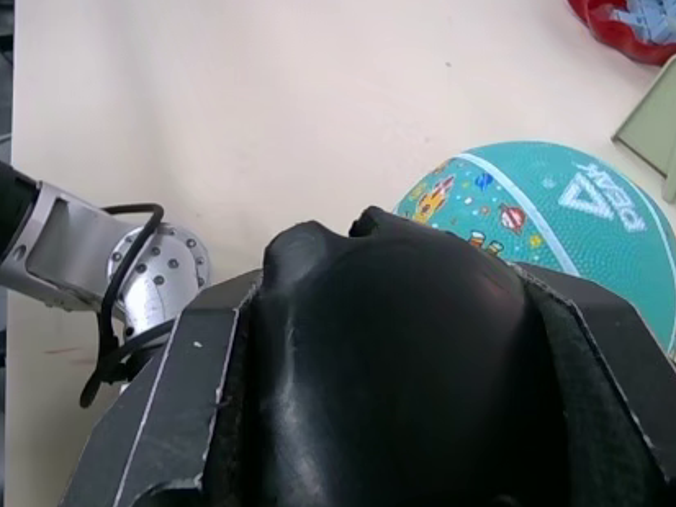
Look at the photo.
the point at column 139, row 43 camera range:
61 centimetres
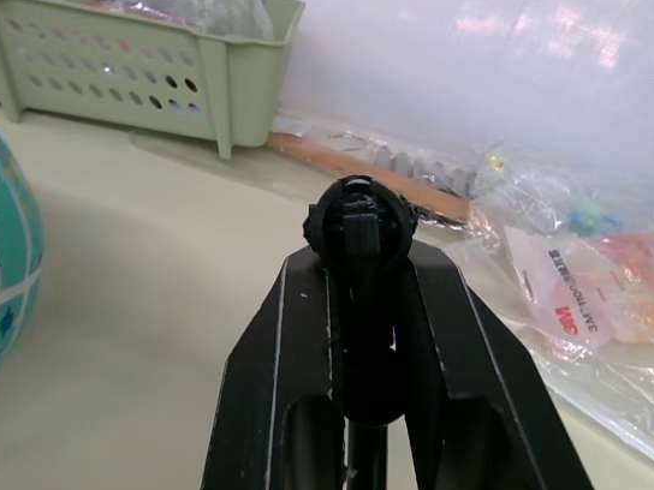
the point at column 553, row 438 camera range:
6 centimetres
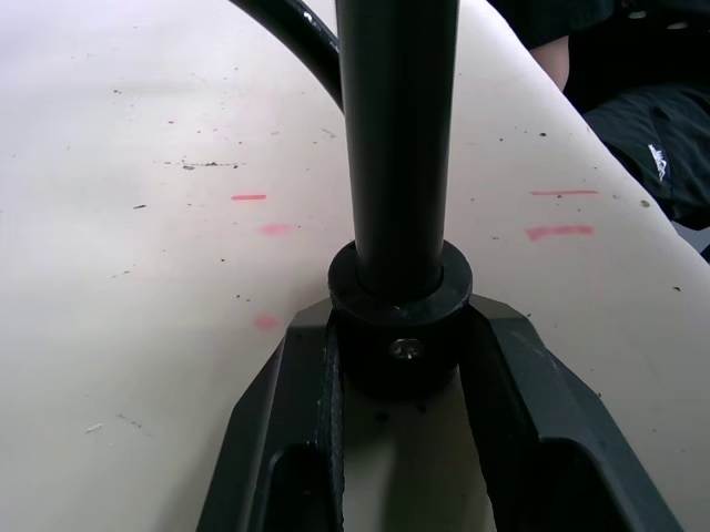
the point at column 223, row 368 camera range:
10 centimetres
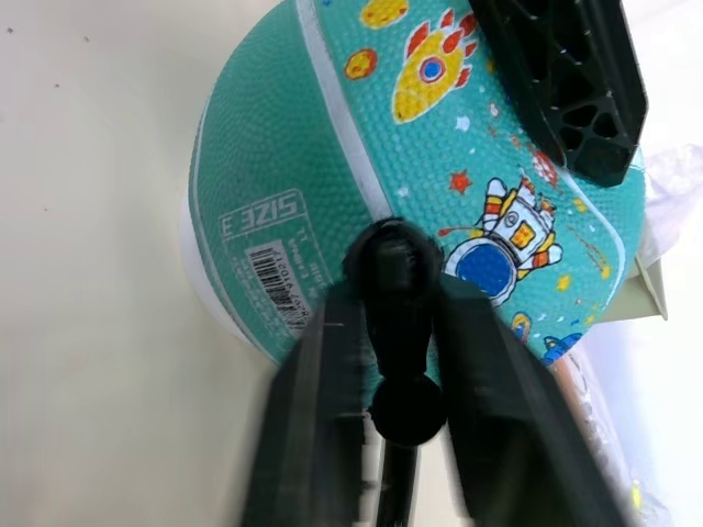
the point at column 606, row 42 camera range:
9 centimetres
